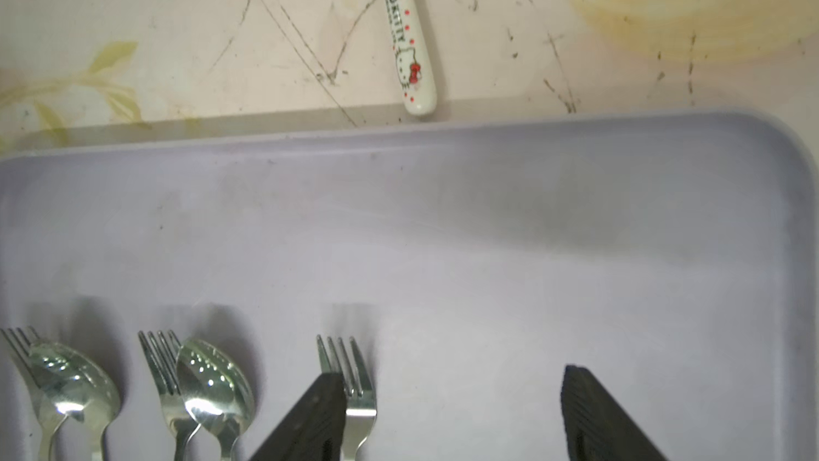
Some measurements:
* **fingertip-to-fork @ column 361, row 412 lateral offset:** 0.04 m to the left
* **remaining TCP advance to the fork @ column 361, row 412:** 0.05 m
